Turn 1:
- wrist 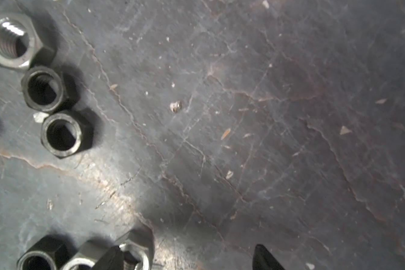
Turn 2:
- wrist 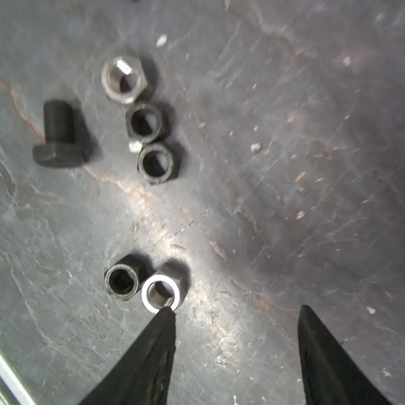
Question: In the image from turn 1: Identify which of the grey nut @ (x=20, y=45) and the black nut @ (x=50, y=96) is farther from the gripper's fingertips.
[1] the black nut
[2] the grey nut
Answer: 2

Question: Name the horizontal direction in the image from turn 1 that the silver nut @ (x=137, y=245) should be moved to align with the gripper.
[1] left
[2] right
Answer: 2

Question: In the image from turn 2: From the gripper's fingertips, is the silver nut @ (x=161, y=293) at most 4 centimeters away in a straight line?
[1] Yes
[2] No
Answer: 2

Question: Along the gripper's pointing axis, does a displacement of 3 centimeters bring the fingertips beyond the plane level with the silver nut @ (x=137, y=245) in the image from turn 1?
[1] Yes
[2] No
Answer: 1

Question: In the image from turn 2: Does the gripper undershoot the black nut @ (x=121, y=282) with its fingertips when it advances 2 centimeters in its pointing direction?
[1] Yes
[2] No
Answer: 1

